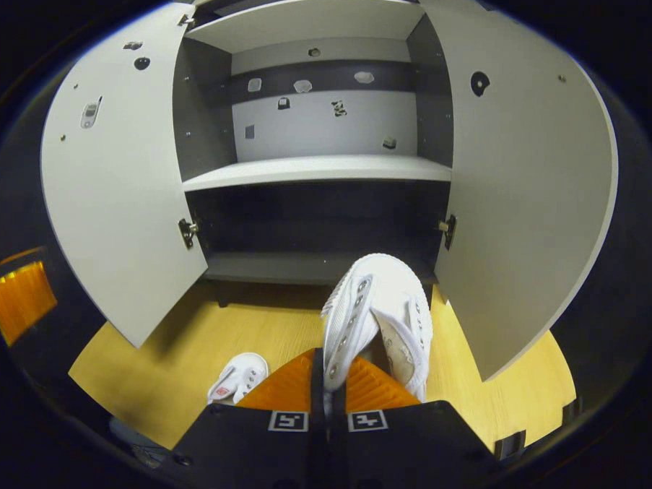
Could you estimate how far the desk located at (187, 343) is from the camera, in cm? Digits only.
38.7

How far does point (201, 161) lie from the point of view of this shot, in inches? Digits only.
16.6

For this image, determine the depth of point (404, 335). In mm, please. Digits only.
111

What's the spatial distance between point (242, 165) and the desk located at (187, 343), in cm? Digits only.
47.6

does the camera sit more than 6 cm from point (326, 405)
yes

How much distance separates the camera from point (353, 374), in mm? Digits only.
101

